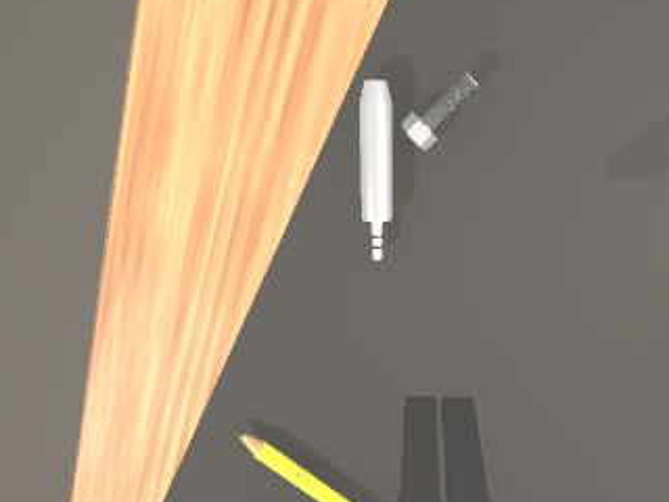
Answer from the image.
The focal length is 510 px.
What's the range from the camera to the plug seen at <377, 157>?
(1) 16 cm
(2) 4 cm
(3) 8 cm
1
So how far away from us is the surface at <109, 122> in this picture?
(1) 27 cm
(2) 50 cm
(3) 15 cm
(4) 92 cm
4
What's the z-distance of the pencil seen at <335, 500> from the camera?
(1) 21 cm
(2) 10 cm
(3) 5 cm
1
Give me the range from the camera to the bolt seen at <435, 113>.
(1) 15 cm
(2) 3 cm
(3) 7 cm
1
